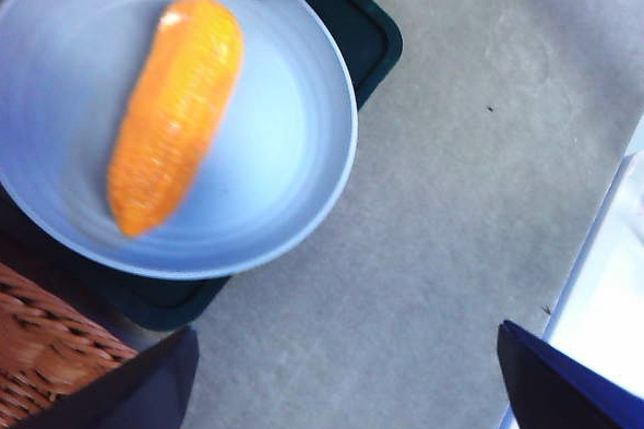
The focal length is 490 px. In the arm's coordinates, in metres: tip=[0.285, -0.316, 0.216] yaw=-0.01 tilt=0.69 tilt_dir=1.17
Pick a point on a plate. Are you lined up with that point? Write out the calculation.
Plate: pixel (73, 31)
Spot straight below the gripper: (256, 349)
Gap right in the picture ≈ -0.119 m
Gap up in the picture ≈ 0.183 m
Picture right, in the arm's axes = (cos(yaw), sin(yaw)) = (cos(-0.01), sin(-0.01)) = (1.000, -0.010)
Picture up, in the arm's axes = (-sin(yaw), cos(yaw)) = (0.010, 1.000)
Move = gap right × picture right + gap up × picture up = -0.119 × (1.000, -0.010) + 0.183 × (0.010, 1.000) = (-0.117, 0.184) m
Target = tip + move = (0.285, -0.316) + (-0.117, 0.184) = (0.168, -0.132) m
Length of the move = √((-0.117)² + 0.184²) = 0.218 m
Lined up (within 0.02 m)? 0.218 ≥ 0.02, so no
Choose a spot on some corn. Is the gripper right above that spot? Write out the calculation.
Corn: pixel (185, 85)
Spot straight below the gripper: (256, 349)
Gap right in the picture ≈ -0.051 m
Gap up in the picture ≈ 0.132 m
Picture right, in the arm's axes = (cos(yaw), sin(yaw)) = (cos(-0.01), sin(-0.01)) = (1.000, -0.010)
Picture up, in the arm's axes = (-sin(yaw), cos(yaw)) = (0.010, 1.000)
Move = gap right × picture right + gap up × picture up = -0.051 × (1.000, -0.010) + 0.132 × (0.010, 1.000) = (-0.050, 0.133) m
Target = tip + move = (0.285, -0.316) + (-0.050, 0.133) = (0.235, -0.183) m
Length of the move = √((-0.050)² + 0.133²) = 0.142 m
Lined up (within 0.02 m)? 0.142 ≥ 0.02, so no
